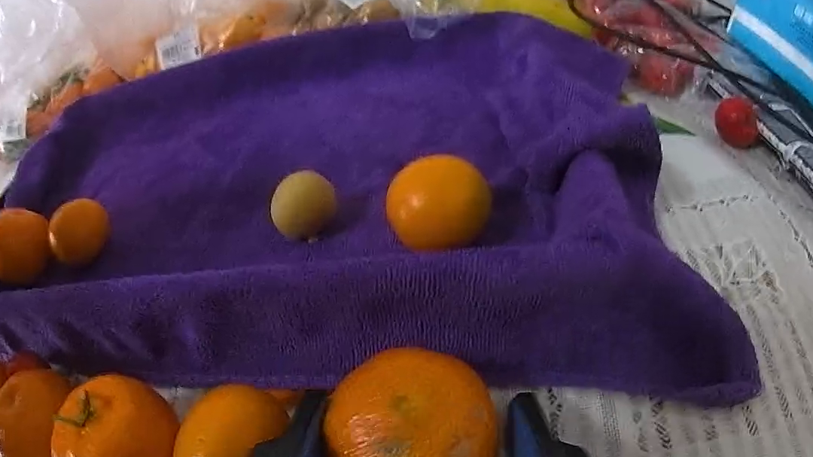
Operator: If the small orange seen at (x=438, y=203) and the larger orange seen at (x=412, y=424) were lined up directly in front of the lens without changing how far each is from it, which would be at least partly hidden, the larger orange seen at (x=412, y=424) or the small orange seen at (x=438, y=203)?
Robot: the small orange
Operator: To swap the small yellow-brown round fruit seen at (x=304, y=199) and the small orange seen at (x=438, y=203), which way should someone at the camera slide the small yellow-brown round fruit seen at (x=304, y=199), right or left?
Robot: right
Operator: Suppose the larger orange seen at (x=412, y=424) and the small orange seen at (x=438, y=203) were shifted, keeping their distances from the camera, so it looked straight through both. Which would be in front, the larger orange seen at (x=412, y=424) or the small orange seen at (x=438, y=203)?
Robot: the larger orange
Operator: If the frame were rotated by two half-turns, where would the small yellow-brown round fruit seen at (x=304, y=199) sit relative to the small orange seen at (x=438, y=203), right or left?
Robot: left
